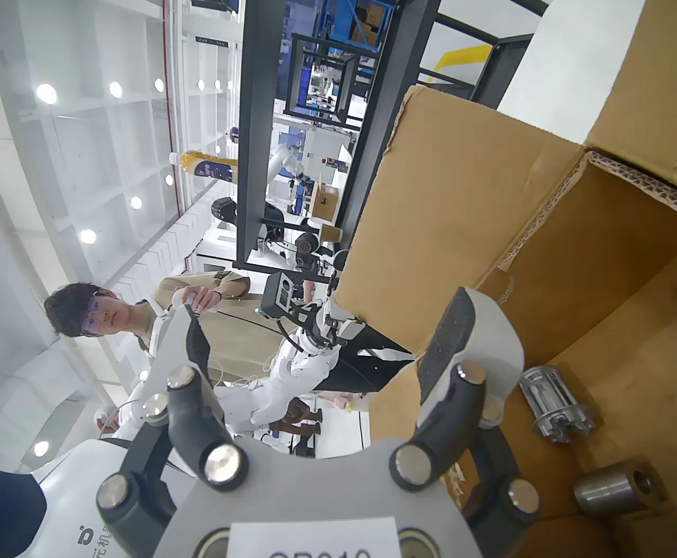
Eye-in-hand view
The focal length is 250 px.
larger camera distance the ribbed cage-like cylinder near x=555, y=402 or the surface at x=75, y=55	the surface at x=75, y=55
the surface at x=312, y=242 distance from lens	1.356 m
closer: the surface at x=593, y=342 or the surface at x=519, y=92	the surface at x=593, y=342
the surface at x=553, y=180 z-depth	0.150 m
estimated depth of the surface at x=485, y=123	0.153 m
the surface at x=553, y=180 / the surface at x=519, y=92 distance	0.386 m
sensor-to-surface at x=205, y=438 distance	0.064 m
